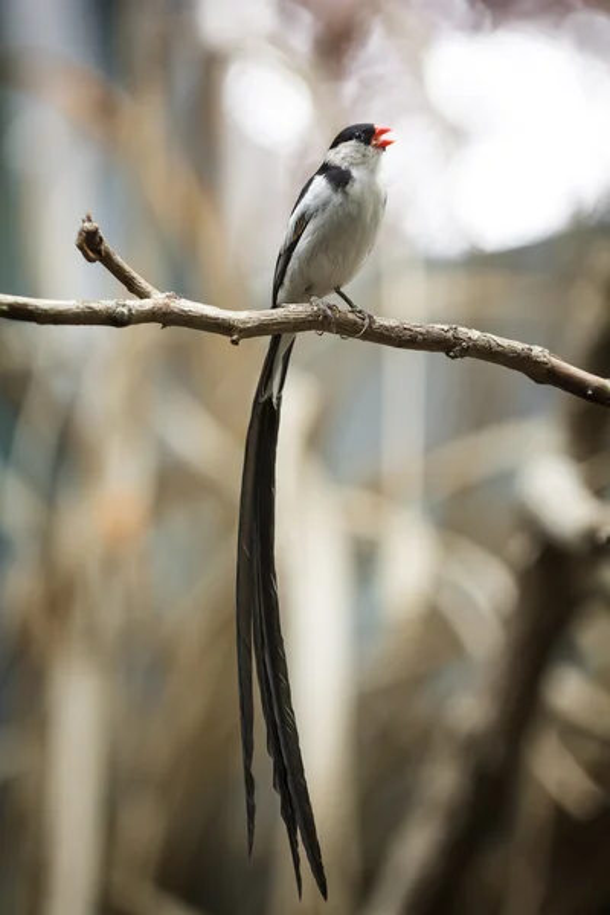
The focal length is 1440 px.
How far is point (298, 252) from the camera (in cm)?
60.8
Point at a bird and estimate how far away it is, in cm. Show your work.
Position in the image: (298, 276)
Edge pixels: (249, 850), (346, 130)
Size in the image = sqrt((346 - 249)^2 + (850 - 130)^2) = 727 px
Physical size ≈ 29.5 cm
Distance = focal length * physical size / size in the image = 1440 * 29.5 / 727 = 58.4 cm
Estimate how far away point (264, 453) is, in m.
0.586
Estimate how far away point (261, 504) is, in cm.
57.8
